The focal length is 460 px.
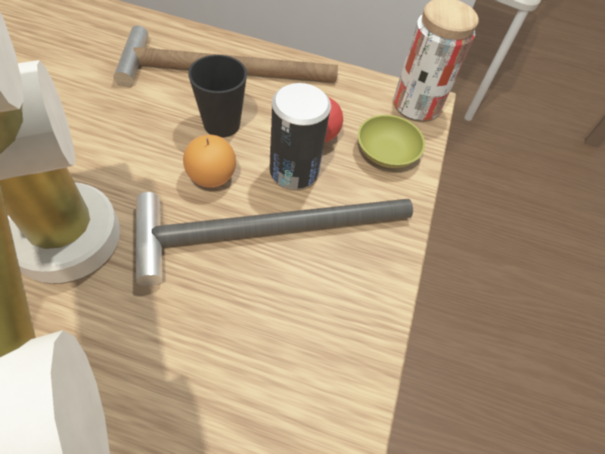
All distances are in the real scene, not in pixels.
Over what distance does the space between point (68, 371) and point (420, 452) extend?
1039 mm

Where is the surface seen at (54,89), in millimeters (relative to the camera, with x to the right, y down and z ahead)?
(-221, -122, 412)

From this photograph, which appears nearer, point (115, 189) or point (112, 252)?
point (112, 252)

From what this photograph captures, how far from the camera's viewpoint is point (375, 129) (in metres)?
0.658

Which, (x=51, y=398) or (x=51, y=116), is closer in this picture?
(x=51, y=398)

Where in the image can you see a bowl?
(390, 141)

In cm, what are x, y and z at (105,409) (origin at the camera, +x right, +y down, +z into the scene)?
(-18.6, 17.2, 43.7)

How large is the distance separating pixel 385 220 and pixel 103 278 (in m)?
0.334

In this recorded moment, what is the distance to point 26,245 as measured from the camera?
48.4 centimetres

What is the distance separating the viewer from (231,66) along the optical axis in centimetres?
60.4

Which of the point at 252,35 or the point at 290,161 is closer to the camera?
the point at 290,161

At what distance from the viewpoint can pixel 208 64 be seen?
0.601 metres

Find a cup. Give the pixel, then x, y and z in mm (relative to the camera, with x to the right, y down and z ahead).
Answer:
(221, 104), at (-101, -153, 577)

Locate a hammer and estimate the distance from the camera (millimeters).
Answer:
(184, 59), 688 millimeters

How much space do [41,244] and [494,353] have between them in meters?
1.125

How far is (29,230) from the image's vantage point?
455mm

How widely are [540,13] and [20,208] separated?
7.938ft

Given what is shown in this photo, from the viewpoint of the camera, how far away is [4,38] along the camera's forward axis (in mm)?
286

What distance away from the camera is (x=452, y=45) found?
22.76 inches

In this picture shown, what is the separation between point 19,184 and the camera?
398 millimetres
